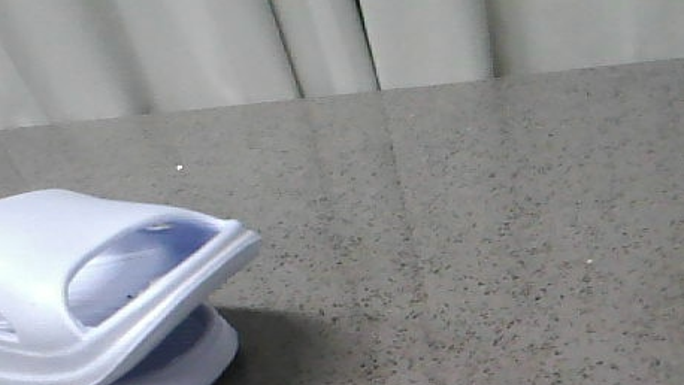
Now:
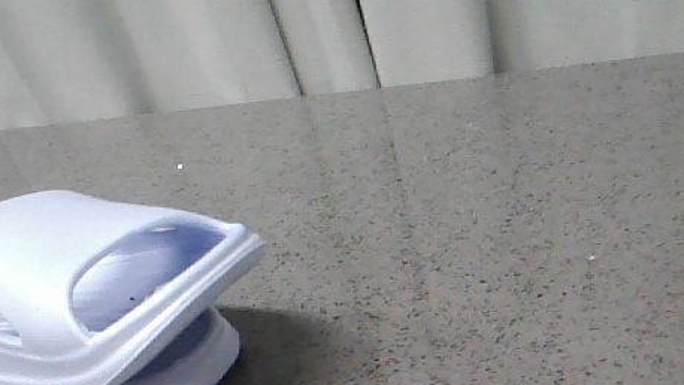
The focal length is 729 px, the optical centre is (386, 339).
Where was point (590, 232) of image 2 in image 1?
[588, 235]
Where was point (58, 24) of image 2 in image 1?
[59, 24]
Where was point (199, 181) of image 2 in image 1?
[198, 182]
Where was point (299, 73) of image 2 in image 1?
[299, 76]
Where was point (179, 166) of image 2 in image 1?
[179, 167]
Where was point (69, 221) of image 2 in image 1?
[69, 220]
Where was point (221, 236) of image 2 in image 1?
[216, 232]
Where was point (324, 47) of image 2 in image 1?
[324, 49]
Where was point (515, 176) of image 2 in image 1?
[514, 179]
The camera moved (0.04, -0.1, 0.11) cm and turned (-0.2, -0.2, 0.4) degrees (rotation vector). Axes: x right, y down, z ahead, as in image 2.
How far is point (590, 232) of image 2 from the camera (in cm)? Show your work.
In image 1: (588, 235)
Lens distortion: small
With the camera's turn undone = (588, 235) rotated by (0.2, 0.2, -0.4) degrees = (590, 231)
Shift in y = 231 − 232 = -1 px, too small to triangulate
Depth ≈ 36.4 cm
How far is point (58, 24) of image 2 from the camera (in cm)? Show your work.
In image 1: (59, 24)
Lens distortion: small
With the camera's turn undone = (59, 24) rotated by (0.2, 0.2, -0.4) degrees = (59, 24)
Shift in x = 59 − 58 = 1 px, too small to triangulate
Depth ≈ 67.4 cm
